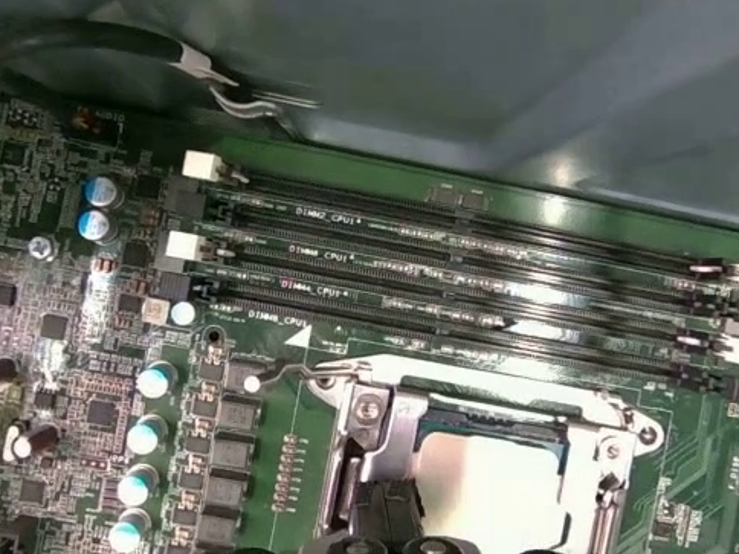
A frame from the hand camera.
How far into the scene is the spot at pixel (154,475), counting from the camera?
16.5 cm

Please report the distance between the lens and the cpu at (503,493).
16.7 cm

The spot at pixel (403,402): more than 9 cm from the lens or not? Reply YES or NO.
YES

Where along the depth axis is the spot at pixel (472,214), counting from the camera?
17.1 cm

